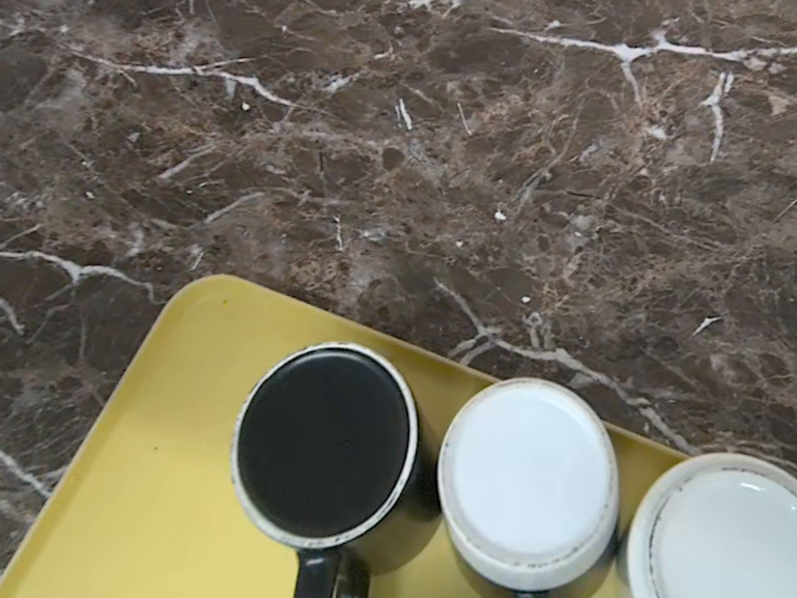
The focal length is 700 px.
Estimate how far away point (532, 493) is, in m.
0.261
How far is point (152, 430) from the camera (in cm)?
39.7
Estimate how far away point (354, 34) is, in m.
0.524
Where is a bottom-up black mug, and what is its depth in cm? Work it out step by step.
Pixel: (335, 486)
Opposite edges: (268, 535), (427, 464)
Size in the image = sqrt((427 - 268)^2 + (535 - 464)^2) = 174 px
Physical size: about 6.7 cm
Depth = focal length * physical size / size in the image = 700 * 6.7 / 174 = 27.0 cm
